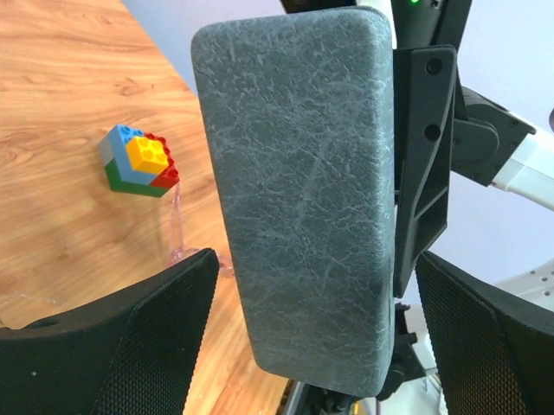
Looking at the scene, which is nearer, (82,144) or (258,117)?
(258,117)

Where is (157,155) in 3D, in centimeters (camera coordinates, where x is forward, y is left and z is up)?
(41.1, 12.5, 5.5)

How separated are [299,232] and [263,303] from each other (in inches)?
1.72

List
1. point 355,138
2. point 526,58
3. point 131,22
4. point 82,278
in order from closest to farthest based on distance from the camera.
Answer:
1. point 355,138
2. point 82,278
3. point 526,58
4. point 131,22

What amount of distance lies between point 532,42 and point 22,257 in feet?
2.30

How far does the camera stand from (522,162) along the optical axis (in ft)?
0.91

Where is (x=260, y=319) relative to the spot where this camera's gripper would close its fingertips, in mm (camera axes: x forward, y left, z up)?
(23, 22, -31)

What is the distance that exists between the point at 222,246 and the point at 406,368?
0.27 meters

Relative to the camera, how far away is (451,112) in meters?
0.19

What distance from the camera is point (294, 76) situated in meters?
0.12

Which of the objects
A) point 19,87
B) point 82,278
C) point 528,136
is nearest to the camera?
point 528,136

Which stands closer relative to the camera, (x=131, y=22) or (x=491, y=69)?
(x=491, y=69)

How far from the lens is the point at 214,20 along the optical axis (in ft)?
2.26

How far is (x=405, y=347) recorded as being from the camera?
0.40m

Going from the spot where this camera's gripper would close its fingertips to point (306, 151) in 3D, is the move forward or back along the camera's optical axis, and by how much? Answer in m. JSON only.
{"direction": "back", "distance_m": 0.021}

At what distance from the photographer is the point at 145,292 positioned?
0.331ft

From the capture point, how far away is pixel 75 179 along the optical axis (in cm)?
39.2

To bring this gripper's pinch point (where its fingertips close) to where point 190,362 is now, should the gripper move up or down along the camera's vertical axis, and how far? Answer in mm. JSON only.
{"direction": "down", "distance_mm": 30}

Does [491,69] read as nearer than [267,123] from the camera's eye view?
No

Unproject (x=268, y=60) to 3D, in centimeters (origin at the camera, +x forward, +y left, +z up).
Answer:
(12.0, 0.2, 4.7)

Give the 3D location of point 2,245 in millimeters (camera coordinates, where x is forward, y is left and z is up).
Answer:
(306, 208, -30)

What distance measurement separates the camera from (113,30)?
2.001 feet

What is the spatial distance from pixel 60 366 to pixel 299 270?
0.316 ft

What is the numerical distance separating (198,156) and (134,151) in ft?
0.62

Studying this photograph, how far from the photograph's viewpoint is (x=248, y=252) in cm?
15.6

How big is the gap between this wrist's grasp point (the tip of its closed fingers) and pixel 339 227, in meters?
0.02

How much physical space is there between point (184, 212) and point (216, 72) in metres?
0.38
